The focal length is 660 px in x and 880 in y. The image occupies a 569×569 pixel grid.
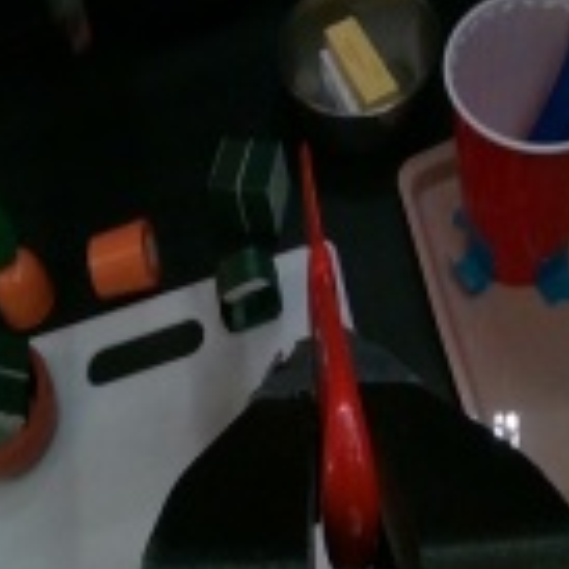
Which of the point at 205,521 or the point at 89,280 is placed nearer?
the point at 205,521

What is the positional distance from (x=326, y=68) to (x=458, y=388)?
23.7 cm

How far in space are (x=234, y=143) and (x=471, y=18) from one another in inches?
7.30

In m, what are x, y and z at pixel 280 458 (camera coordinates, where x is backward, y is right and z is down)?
(-0.091, -0.001, 0.018)

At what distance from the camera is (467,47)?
38.6cm

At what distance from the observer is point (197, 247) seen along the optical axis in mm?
496

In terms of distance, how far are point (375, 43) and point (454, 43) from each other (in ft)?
0.54

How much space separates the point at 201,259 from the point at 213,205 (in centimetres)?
3.2

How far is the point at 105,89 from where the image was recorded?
60.5 centimetres

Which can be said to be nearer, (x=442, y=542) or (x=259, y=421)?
(x=442, y=542)

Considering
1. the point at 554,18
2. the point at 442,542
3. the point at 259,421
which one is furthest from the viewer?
the point at 554,18

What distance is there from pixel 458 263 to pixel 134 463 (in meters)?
0.23

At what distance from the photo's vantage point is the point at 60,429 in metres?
0.44

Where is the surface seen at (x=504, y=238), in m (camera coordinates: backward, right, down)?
(-0.397, 0.135, -0.021)

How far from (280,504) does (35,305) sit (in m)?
0.44

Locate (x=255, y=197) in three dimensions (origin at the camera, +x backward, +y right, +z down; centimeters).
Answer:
(-46.3, -2.1, -4.6)

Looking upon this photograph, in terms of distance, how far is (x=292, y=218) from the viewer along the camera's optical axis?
49.4 cm

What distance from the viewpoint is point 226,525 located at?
7.8 cm

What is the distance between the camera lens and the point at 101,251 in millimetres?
472

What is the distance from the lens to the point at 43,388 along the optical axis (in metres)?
0.43

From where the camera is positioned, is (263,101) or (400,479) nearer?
(400,479)

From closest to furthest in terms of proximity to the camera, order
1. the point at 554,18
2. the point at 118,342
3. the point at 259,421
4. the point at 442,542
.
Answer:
the point at 442,542
the point at 259,421
the point at 554,18
the point at 118,342

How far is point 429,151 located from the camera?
48.5 centimetres
